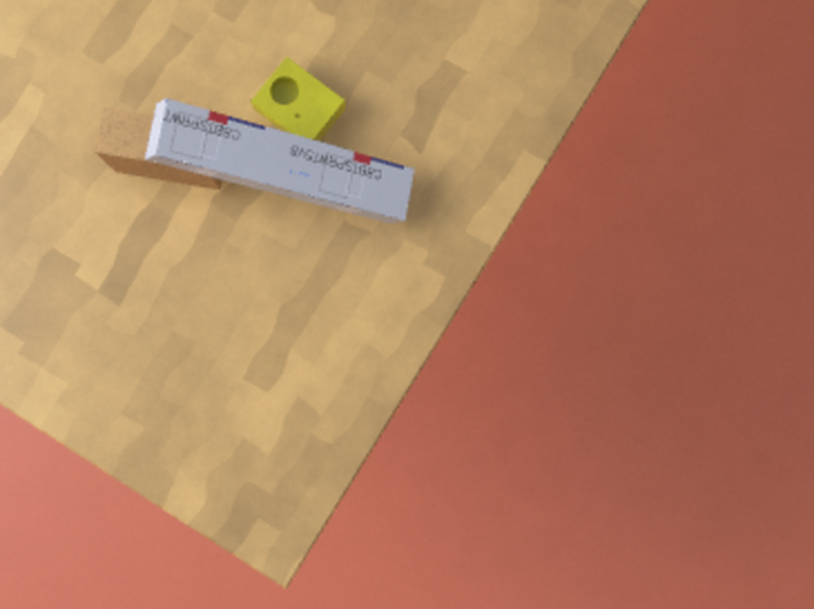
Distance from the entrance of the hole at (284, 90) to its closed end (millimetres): 17 mm
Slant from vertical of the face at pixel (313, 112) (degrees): 89 deg
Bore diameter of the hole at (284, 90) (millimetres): 26 mm
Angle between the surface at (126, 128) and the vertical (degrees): 90 deg
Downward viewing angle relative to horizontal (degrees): 84 deg
